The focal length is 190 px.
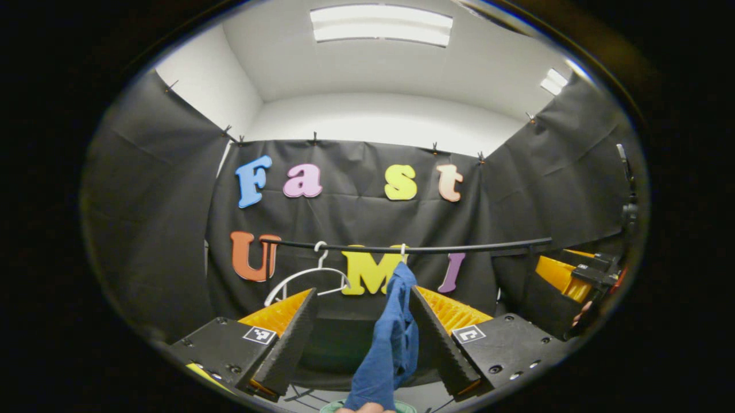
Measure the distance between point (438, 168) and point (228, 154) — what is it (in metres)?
1.263

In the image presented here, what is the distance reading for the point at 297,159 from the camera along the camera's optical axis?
93.9 centimetres

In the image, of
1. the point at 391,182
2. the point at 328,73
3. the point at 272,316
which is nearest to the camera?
the point at 272,316

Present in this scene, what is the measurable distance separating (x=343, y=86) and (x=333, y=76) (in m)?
0.213

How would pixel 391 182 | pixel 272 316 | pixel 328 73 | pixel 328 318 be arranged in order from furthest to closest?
pixel 328 73 → pixel 391 182 → pixel 328 318 → pixel 272 316

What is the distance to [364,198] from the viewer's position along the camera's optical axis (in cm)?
92.8

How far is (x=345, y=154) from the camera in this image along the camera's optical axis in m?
0.980

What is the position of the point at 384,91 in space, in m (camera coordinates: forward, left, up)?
(1.689, -0.209, 1.544)

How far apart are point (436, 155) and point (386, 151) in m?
0.319

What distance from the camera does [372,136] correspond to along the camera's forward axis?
141.7 centimetres

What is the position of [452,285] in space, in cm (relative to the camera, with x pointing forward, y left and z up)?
(78.5, -43.4, -43.2)

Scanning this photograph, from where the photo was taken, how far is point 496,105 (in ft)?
4.915

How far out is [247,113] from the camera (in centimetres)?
140.3

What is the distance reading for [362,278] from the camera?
2.654 feet

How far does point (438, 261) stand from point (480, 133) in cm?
158.0

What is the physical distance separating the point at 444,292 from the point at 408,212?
1.668ft

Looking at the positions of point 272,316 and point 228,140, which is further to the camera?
point 228,140

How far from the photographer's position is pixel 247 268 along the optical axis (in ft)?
2.435

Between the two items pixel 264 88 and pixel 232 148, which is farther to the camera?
pixel 264 88

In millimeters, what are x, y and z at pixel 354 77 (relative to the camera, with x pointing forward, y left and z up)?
(1470, 129, 1600)

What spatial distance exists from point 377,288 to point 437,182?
711mm

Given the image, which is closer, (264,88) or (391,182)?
(391,182)

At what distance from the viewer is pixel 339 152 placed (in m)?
0.981
